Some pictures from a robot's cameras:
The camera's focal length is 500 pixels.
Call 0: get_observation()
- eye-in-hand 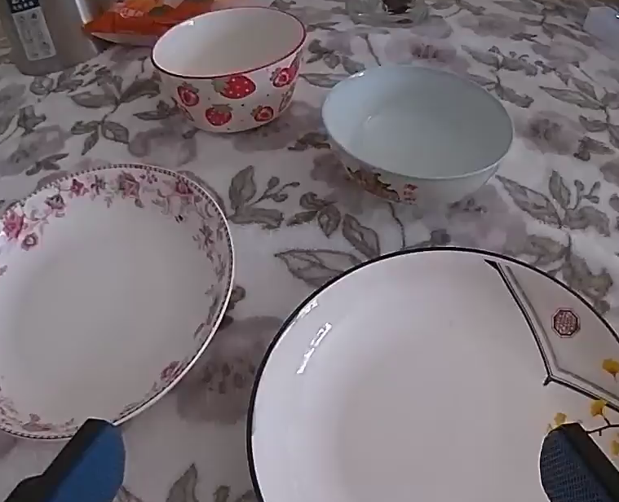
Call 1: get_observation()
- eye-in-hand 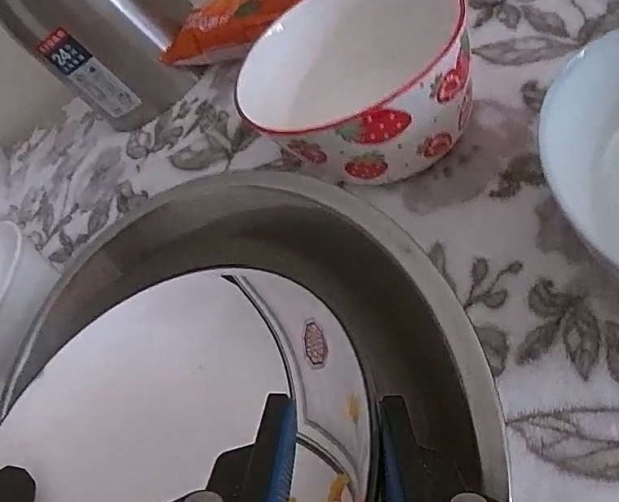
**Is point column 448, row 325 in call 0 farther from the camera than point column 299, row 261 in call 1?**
Yes.

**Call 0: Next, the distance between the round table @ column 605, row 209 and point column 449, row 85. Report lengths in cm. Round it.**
14

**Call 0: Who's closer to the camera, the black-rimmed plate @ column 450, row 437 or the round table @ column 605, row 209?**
black-rimmed plate

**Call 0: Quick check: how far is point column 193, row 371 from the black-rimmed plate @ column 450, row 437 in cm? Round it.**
13

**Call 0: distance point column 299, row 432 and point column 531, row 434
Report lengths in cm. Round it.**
11

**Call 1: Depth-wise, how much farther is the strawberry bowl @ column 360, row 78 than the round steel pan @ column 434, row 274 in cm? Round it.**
14

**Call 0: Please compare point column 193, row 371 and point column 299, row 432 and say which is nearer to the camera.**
point column 299, row 432

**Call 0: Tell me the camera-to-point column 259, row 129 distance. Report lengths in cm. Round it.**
36

